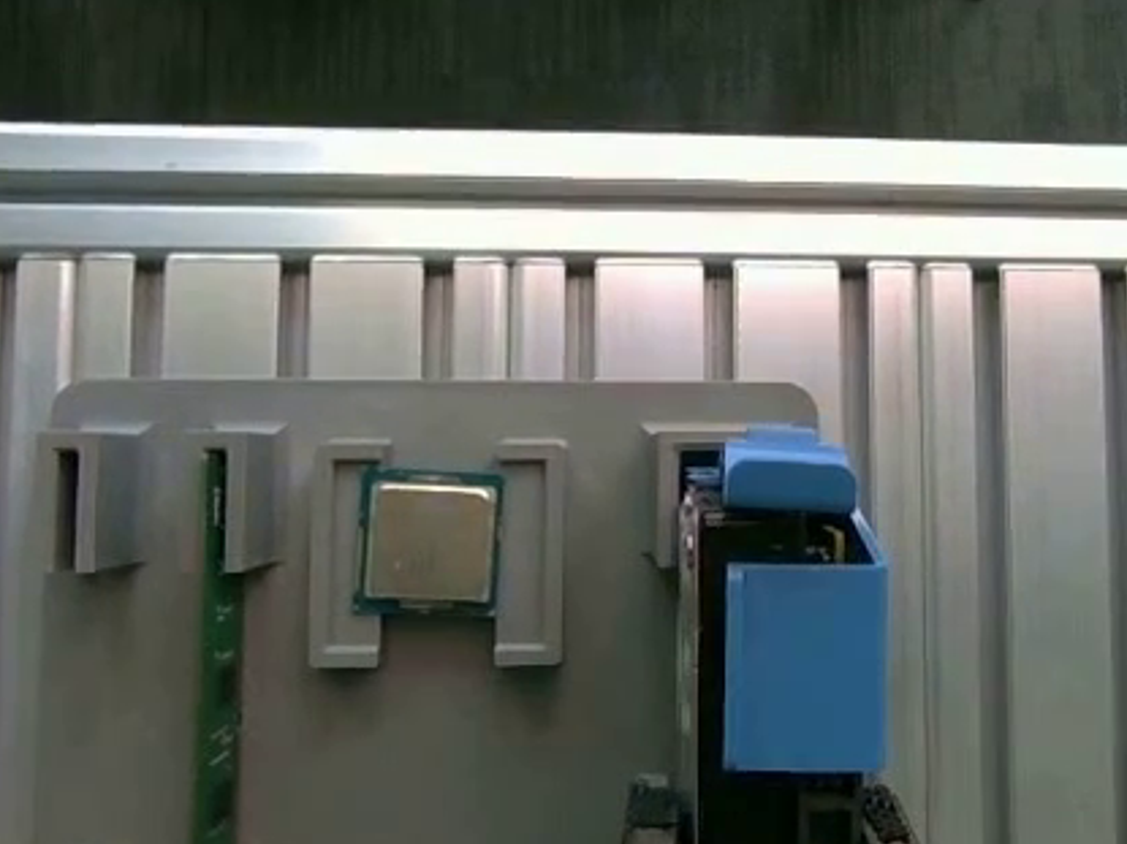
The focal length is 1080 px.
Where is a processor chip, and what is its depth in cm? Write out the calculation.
Position in the image: (427, 525)
Edge pixels: (425, 612), (432, 474)
Size in pixels = sqrt((432 - 425)^2 + (612 - 474)^2) = 138 px
Actual size: about 3.6 cm
Distance = focal length * actual size / size in pixels = 1080 * 3.6 / 138 = 28.2 cm
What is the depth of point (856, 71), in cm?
117.7
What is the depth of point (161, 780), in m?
0.28
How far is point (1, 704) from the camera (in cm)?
27.9
